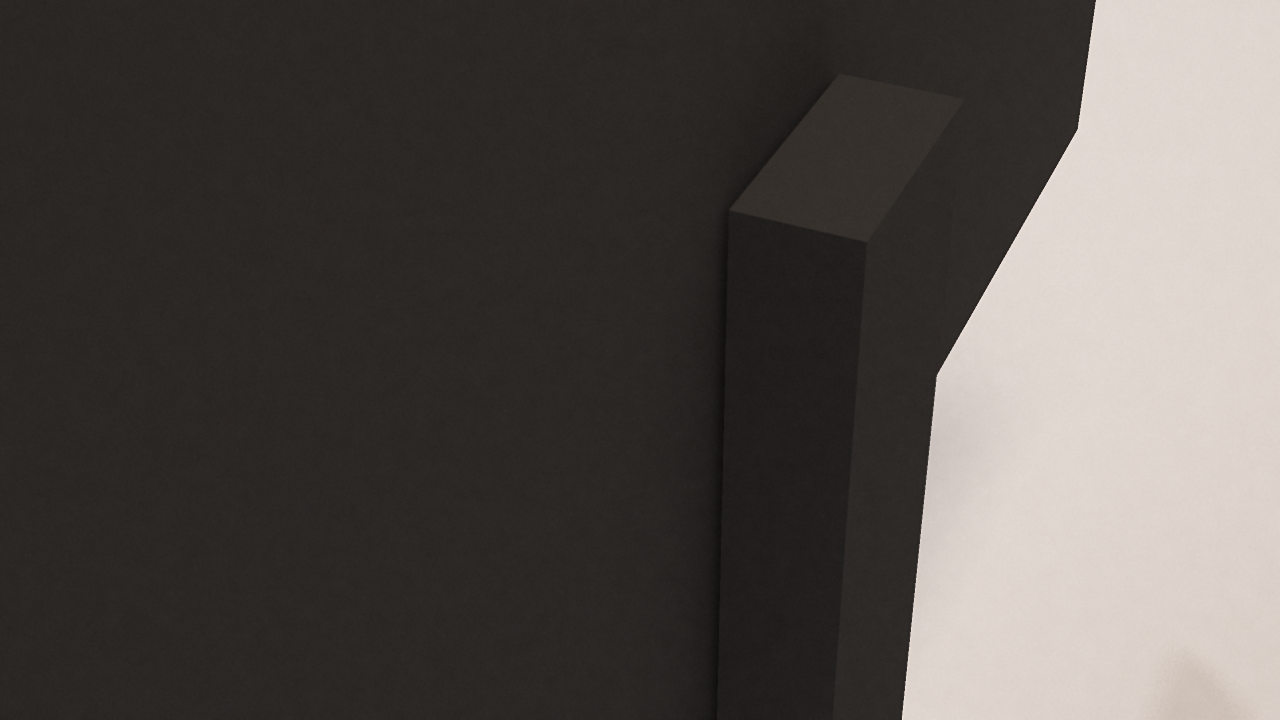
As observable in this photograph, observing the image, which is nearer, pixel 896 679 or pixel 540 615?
pixel 540 615

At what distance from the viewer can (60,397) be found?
17.9 centimetres

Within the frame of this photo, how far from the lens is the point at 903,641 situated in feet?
1.449

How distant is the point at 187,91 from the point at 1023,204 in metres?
0.434

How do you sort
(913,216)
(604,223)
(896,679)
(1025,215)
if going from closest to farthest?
(604,223) → (913,216) → (896,679) → (1025,215)

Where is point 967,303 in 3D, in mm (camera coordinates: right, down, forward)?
(92, -16, 548)

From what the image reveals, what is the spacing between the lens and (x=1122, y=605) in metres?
0.661

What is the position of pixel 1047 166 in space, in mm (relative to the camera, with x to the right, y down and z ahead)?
(127, -60, 611)

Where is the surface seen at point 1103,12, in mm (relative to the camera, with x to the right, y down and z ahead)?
(244, -183, 1030)

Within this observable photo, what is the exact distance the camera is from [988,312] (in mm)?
804

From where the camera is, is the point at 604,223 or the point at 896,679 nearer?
the point at 604,223

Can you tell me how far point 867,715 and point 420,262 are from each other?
0.722 ft

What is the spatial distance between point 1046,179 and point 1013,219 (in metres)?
0.041

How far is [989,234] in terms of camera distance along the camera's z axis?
553 mm

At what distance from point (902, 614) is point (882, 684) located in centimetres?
1.6

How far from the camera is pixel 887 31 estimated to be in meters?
0.405

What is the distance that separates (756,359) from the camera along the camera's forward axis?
350 millimetres

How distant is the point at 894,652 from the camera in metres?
0.435

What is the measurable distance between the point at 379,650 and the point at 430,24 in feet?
0.270

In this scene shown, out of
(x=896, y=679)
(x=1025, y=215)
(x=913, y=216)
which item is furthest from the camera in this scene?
(x=1025, y=215)

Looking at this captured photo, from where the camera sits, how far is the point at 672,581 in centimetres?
36.2

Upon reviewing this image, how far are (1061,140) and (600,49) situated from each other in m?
0.378

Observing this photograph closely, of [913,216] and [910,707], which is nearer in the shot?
[913,216]
